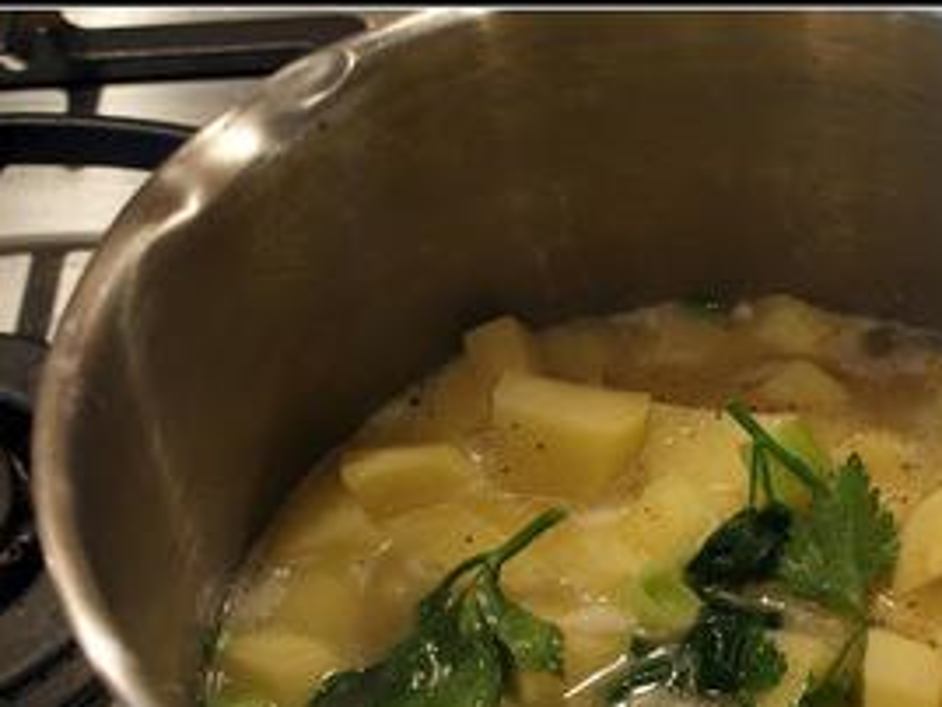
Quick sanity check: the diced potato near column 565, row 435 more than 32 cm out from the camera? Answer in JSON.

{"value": true}

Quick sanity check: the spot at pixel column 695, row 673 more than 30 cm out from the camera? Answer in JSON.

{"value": true}

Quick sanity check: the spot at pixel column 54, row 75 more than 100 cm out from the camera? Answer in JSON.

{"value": false}

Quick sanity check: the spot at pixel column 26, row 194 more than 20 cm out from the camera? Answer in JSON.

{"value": true}

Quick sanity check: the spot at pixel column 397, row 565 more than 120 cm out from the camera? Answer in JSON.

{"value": false}

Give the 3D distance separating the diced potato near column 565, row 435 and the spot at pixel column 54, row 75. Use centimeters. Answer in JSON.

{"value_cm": 15.4}

